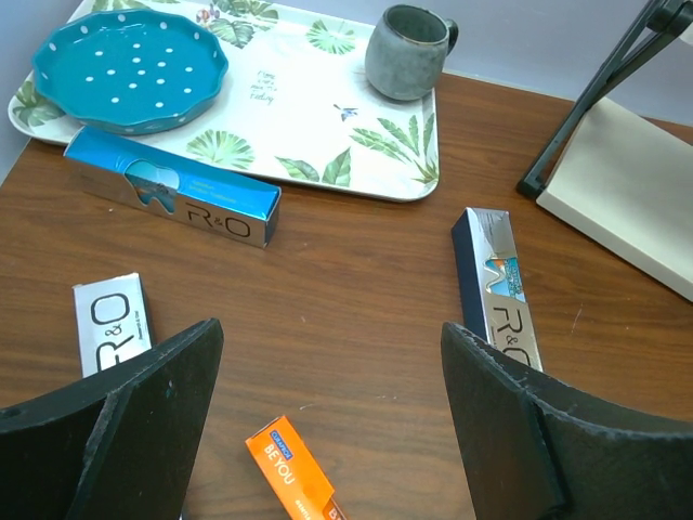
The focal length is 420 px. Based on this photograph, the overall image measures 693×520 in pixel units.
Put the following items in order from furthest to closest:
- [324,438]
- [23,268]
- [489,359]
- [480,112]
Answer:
[480,112] > [23,268] > [324,438] > [489,359]

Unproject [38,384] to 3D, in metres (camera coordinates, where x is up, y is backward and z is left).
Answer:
(-0.091, -0.315, 0.238)

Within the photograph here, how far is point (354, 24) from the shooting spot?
0.594 metres

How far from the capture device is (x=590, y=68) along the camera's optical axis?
60.7 centimetres

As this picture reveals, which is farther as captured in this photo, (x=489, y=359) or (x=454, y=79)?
(x=454, y=79)

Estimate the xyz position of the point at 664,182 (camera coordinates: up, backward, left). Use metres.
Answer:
(0.103, -0.529, -0.394)

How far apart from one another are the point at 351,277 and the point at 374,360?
8.3 cm

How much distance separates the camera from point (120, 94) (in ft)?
1.476

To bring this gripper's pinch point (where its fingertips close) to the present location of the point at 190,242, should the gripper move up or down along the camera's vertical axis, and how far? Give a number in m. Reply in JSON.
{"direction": "up", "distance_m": 0.044}

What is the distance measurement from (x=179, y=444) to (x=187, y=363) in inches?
0.82

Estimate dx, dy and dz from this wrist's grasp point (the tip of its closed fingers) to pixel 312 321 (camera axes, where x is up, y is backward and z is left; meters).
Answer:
(-0.027, -0.232, 0.029)

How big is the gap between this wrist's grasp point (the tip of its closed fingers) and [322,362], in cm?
22.5

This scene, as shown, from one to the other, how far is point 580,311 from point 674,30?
0.258 meters

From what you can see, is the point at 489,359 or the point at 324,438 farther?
the point at 324,438

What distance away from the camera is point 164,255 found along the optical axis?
0.385 metres

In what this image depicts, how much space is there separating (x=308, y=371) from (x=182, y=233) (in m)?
0.177

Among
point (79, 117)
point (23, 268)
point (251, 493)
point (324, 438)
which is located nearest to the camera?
point (251, 493)

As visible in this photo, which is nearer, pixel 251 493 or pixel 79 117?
pixel 251 493

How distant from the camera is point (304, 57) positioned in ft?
1.806

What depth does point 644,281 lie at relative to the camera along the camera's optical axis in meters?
0.477

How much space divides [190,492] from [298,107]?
40.8cm

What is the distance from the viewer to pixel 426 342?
0.390 m

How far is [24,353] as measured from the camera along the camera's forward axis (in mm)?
323

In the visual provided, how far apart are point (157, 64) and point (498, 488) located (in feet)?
1.782

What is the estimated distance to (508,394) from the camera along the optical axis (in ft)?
0.290

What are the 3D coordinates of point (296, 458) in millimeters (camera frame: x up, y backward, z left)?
(-135, -290, 40)

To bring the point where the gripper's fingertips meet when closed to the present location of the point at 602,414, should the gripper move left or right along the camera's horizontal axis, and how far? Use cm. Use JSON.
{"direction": "right", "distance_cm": 5.2}
